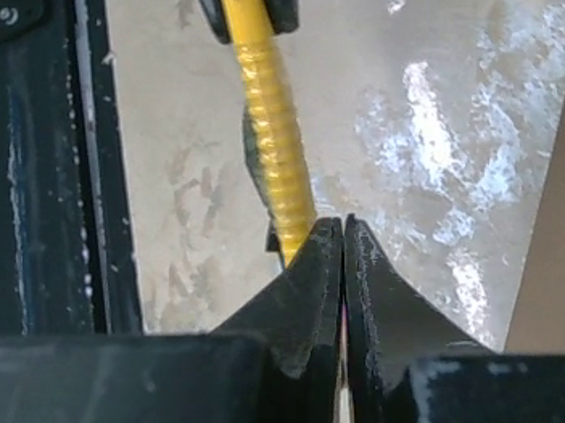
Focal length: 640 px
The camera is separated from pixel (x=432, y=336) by 8.1 cm.
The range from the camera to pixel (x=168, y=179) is 41.6 cm.
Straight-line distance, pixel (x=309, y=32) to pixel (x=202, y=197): 12.1 cm.
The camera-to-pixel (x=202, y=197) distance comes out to 40.0 cm.
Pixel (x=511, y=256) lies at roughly 29.2 cm from the camera.
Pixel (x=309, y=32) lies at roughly 36.3 cm from the camera.
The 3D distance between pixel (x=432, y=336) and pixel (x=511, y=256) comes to 22.8 cm.
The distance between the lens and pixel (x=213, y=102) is 40.0 cm.
